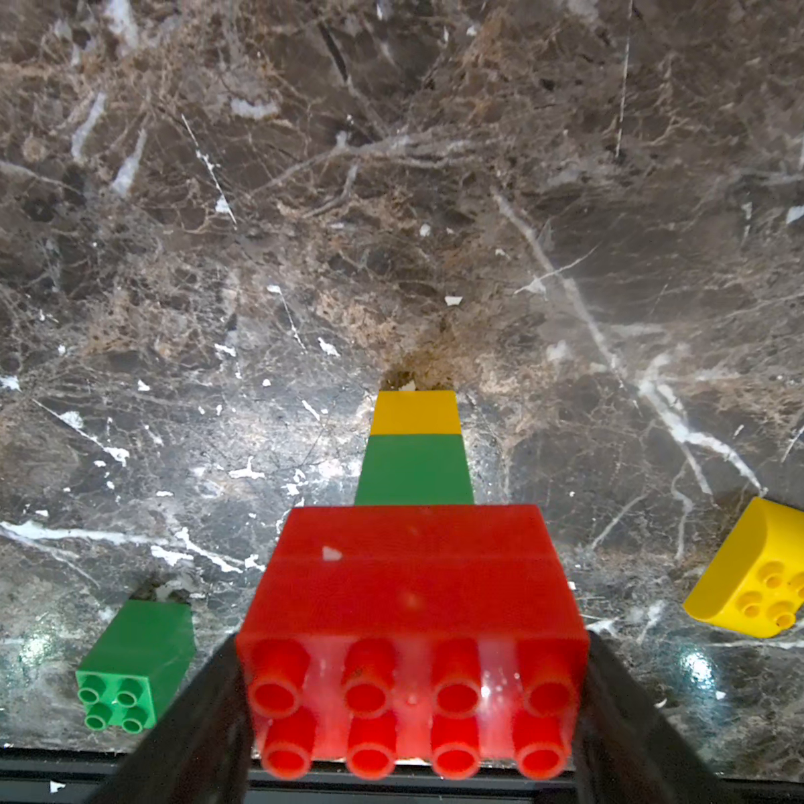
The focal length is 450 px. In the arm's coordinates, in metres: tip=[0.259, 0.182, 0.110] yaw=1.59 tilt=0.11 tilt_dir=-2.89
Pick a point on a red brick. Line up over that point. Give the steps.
Red brick: at (411, 578)
Spot straight below the gripper: (417, 656)
Gap right in the image ≈ -0.002 m
Gap up in the image ≈ 0.016 m
Image right, in the arm's axes = (cos(yaw), sin(yaw)) = (cos(1.59), sin(1.59)) = (-0.019, 1.000)
Image up, in the arm's axes = (-sin(yaw), cos(yaw)) = (-1.000, -0.019)
Move = gap right * image right + gap up * image up = -0.002 * (-0.019, 1.000) + 0.016 * (-1.000, -0.019) = (-0.016, -0.002) m
Target = tip + move = (0.259, 0.182) + (-0.016, -0.002) = (0.243, 0.180) m
Distance to move = sqrt((-0.016)^2 + (-0.002)^2) = 0.016 m
Lined up to begin with (within 0.02 m)? 0.016 < 0.02, so yes
